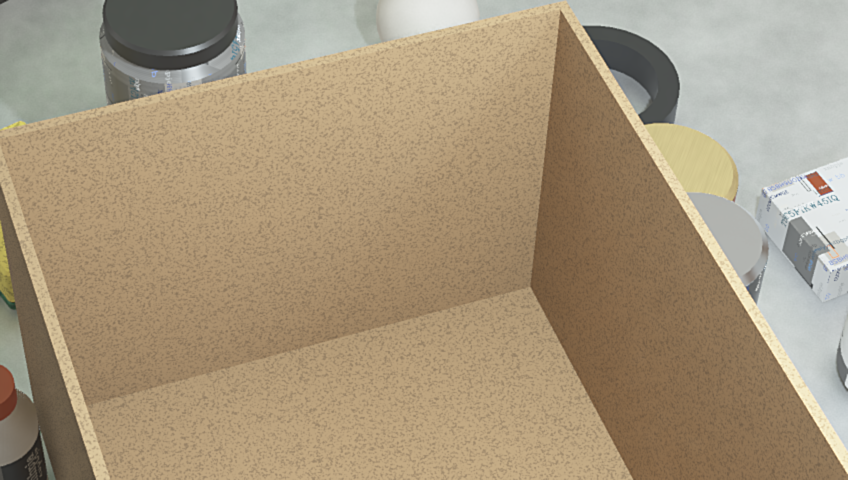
How far into the scene is the spot at [144, 202], counting from the camera?
A. 102.7 cm
B. 60.9 cm
A
please estimate depth for the spot at [574, 24]
A. 59.2 cm
B. 102.8 cm
B
Find which of the spot at [177, 461] and the spot at [779, 389] lies farther from the camera.
A. the spot at [779, 389]
B. the spot at [177, 461]
B
Depth estimate for the spot at [651, 425], please.
A. 51.1 cm
B. 105.8 cm
C. 219.0 cm
D. 24.7 cm
B
please estimate depth for the spot at [606, 100]
A. 100.5 cm
B. 173.9 cm
C. 33.6 cm
D. 58.1 cm
A
